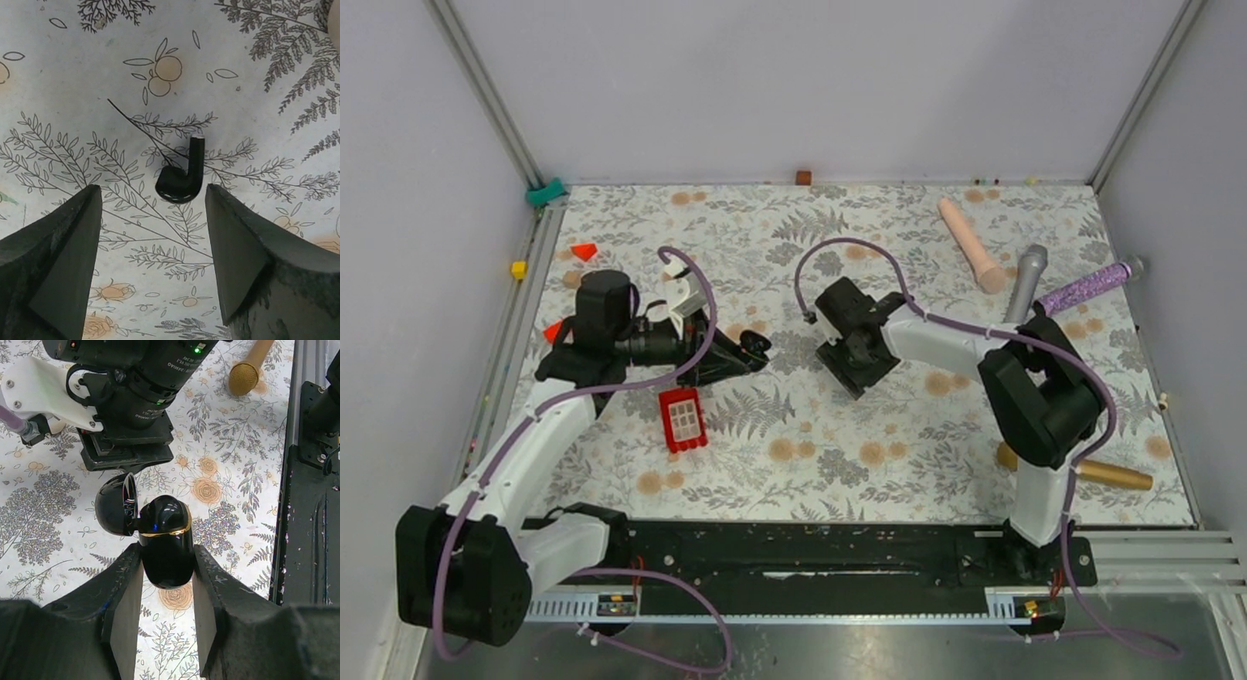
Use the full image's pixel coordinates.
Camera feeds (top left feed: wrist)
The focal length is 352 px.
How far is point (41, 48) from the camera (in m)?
0.119
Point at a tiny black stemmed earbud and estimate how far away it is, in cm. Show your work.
Position in the image: (180, 174)
Endpoints: (172, 202), (198, 136)
Span in pixels = sqrt((198 - 172)^2 + (202 - 136)^2) = 71 px
Real span ≈ 3.0 cm
Distance from the camera = focal length * real span / span in pixels = 352 * 3.0 / 71 = 14.9 cm
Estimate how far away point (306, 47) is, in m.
0.130
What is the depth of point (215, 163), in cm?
15.5
